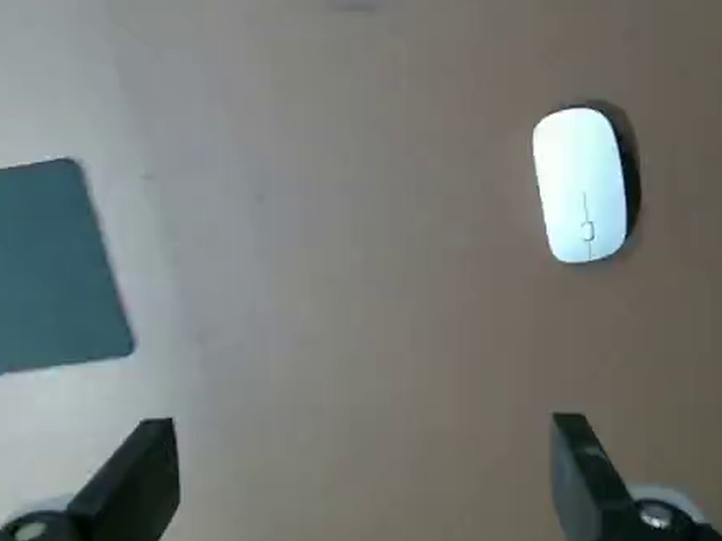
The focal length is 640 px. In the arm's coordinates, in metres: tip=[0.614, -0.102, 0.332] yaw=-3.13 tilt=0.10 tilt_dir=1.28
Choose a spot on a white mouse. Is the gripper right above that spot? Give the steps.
White mouse: pixel (578, 163)
Going straight down, the gripper lands at: (407, 180)
Error right in the image ~ 0.121 m
Error up in the image ~ 0.016 m
Image right, in the arm's axes = (cos(yaw), sin(yaw)) = (cos(-3.13), sin(-3.13)) = (-1.000, -0.012)
Image up, in the arm's axes = (-sin(yaw), cos(yaw)) = (0.012, -1.000)
Move = error right * image right + error up * image up = 0.121 * (-1.000, -0.012) + 0.016 * (0.012, -1.000) = (-0.121, -0.017) m
New position = tip + move = (0.614, -0.102) + (-0.121, -0.017) = (0.493, -0.119) m
Length of the move = sqrt((-0.121)**2 + (-0.017)**2) = 0.122 m
Lined up (within 0.02 m)? 0.122 >= 0.02, so no
